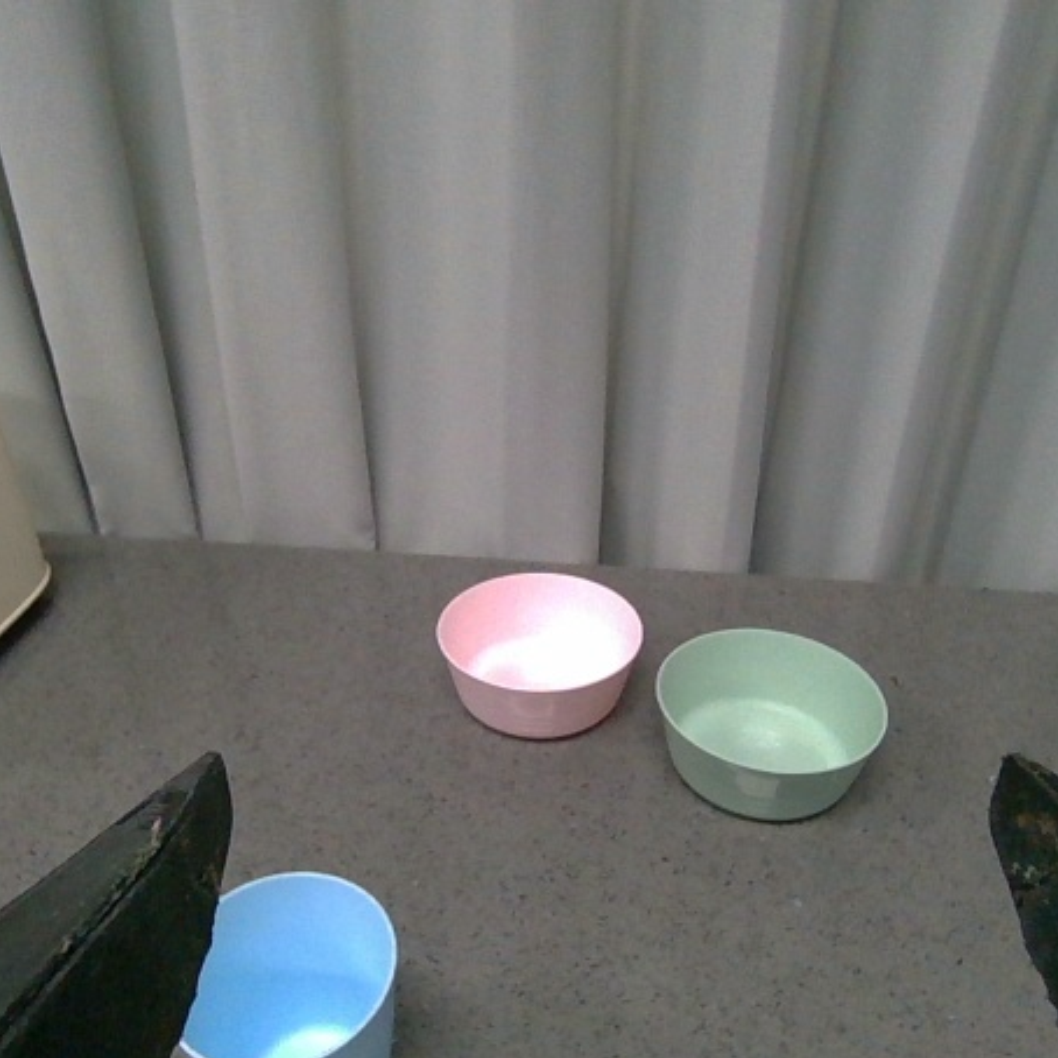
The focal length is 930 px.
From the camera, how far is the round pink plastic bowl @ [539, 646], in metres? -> Maybe 0.594 m.
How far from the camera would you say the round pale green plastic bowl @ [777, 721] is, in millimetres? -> Its depth is about 529 mm.
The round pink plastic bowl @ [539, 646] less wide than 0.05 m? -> no
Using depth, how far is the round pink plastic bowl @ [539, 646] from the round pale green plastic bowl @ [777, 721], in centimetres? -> Estimated: 15.4 cm.
